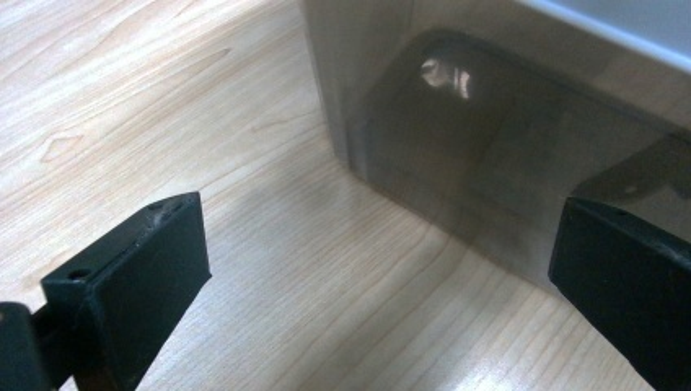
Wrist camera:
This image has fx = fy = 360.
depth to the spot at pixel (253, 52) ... 20.8 centimetres
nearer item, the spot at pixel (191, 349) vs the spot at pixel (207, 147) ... the spot at pixel (191, 349)
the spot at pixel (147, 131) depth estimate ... 18.3 centimetres
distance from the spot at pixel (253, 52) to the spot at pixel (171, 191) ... 9.6 centimetres
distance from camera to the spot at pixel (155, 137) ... 18.1 centimetres
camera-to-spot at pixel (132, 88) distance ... 19.5 centimetres
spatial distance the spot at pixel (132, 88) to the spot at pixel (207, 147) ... 6.2 centimetres
